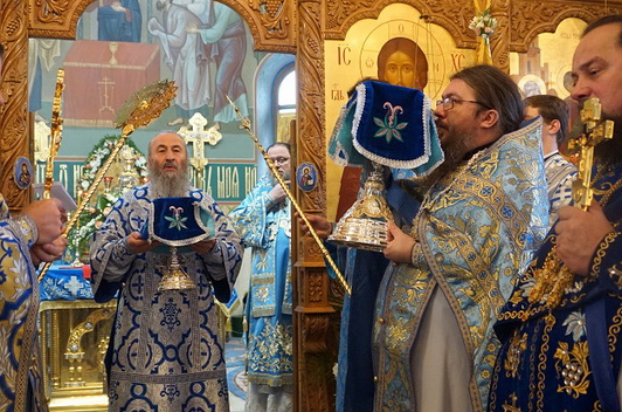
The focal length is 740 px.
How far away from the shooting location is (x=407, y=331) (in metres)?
2.69

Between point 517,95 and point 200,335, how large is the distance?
7.13ft

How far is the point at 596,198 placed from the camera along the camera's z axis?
202 cm

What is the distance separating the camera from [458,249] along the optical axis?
263 cm

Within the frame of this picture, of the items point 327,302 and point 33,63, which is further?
point 33,63

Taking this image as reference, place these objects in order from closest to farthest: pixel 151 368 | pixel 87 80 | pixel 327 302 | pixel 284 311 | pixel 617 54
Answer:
pixel 617 54 < pixel 151 368 < pixel 327 302 < pixel 284 311 < pixel 87 80

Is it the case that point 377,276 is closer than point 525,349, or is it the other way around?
point 525,349

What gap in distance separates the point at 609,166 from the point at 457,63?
10.5 feet

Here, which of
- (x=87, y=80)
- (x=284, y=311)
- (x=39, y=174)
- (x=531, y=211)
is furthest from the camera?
(x=87, y=80)

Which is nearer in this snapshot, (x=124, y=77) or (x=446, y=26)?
(x=446, y=26)

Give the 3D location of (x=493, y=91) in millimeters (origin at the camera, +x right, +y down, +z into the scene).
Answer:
(703, -438, 2887)

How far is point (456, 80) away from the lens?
2977 millimetres

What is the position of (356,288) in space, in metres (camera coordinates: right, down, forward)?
(0.18, 0.34, 3.05)

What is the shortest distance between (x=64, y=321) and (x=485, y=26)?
4.42 metres

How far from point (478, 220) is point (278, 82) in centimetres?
948

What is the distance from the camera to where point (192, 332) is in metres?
4.10

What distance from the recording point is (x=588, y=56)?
6.64 feet

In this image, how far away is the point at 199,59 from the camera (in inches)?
483

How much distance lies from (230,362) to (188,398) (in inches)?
216

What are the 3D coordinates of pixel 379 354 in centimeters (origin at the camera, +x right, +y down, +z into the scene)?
(26, 56, 283)

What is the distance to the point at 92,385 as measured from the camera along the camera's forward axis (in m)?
6.64

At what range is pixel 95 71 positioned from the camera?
11716 mm

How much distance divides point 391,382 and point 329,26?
2.76m
